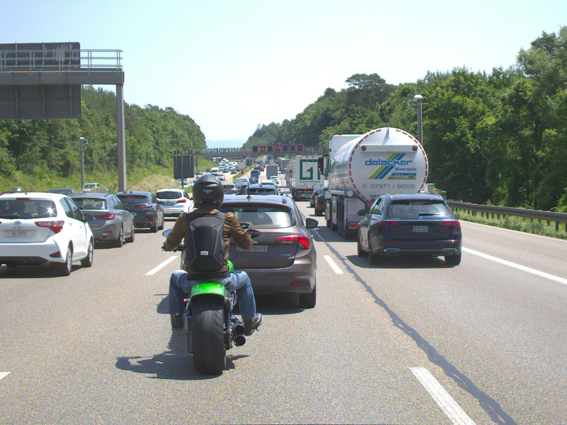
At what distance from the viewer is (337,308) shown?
16.0 metres

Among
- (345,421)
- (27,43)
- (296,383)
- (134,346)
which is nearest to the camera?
(345,421)

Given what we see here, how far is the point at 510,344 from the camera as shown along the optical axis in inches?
481

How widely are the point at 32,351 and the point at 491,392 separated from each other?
15.2 feet

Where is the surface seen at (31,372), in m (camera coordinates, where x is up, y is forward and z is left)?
(-1.35, 10.30, 2.13)

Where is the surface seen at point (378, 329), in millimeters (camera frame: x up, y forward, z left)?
(-1294, 13489, -1053)

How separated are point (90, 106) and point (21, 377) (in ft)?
183

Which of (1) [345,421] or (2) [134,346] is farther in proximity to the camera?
(2) [134,346]

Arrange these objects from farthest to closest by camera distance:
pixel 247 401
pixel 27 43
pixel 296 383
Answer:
pixel 27 43
pixel 296 383
pixel 247 401

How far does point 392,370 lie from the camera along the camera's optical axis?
1031 centimetres

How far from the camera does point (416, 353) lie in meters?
11.4

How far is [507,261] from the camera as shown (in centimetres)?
2597

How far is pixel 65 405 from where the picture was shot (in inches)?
344

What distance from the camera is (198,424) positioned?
8.07m

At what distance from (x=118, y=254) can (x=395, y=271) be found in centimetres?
818

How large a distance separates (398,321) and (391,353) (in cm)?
302

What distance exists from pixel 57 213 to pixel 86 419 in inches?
553

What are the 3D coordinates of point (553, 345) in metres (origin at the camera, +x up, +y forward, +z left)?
(-1.34, 12.28, -2.74)

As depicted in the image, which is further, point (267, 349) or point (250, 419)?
point (267, 349)

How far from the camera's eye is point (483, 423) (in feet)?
26.2

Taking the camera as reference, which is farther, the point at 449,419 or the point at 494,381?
the point at 494,381

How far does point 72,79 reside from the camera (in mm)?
63527

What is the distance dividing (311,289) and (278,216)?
3.24ft
